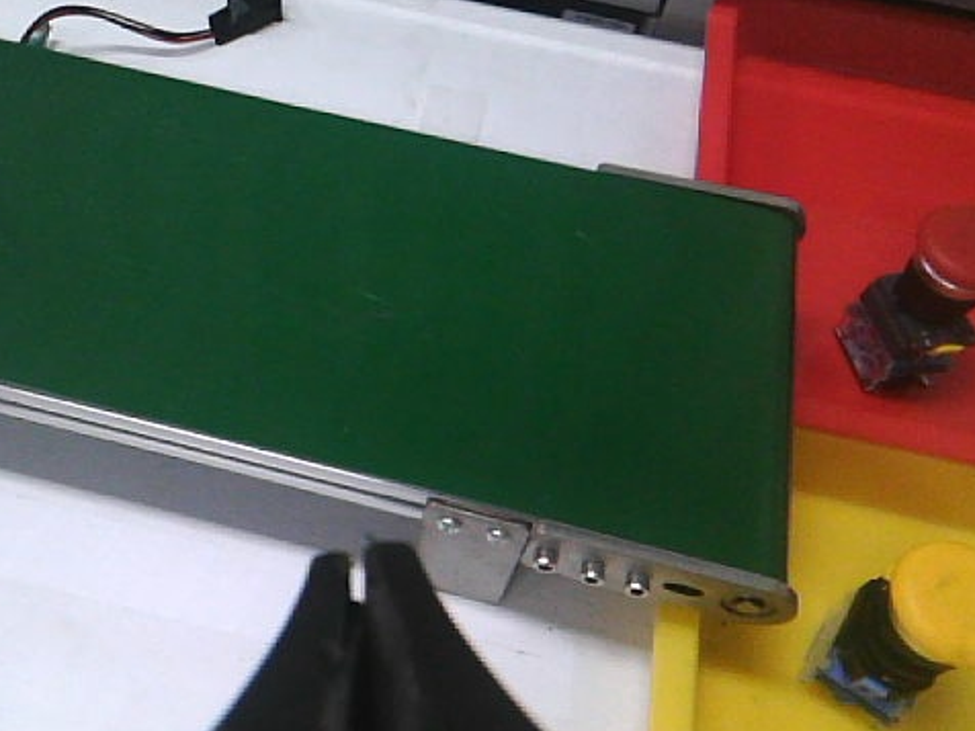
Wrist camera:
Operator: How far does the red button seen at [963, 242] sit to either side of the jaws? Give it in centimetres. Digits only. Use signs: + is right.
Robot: +21.2
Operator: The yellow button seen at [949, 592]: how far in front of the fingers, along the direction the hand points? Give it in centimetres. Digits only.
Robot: 15.6
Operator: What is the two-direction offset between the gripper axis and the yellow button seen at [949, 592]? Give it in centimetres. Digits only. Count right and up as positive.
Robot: (+16.9, -9.8)
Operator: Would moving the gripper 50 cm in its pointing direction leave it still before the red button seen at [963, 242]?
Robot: No
